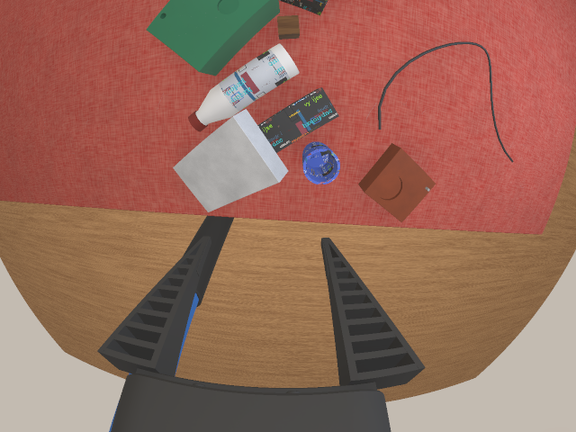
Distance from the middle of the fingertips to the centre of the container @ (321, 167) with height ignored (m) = 0.059
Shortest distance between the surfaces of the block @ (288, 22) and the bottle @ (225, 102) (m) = 0.013
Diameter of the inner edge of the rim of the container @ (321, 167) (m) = 0.042
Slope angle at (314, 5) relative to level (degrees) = 90
